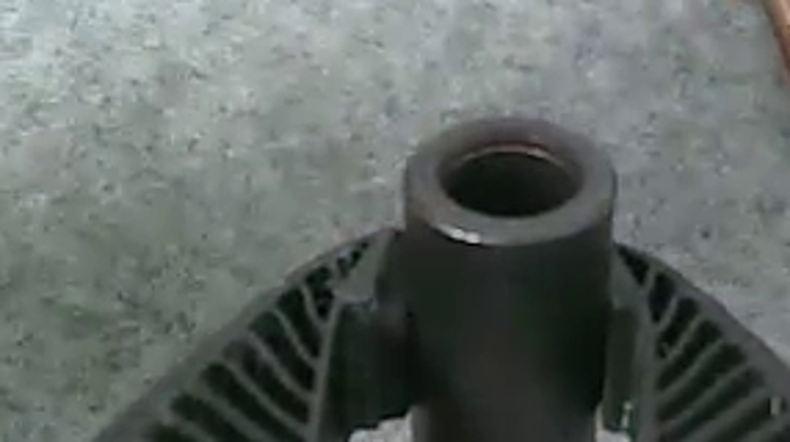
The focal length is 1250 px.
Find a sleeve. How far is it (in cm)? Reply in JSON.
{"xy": [506, 385], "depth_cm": 11.7}
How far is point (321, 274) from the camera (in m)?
0.121
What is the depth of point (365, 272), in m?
0.121
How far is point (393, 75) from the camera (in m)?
0.261
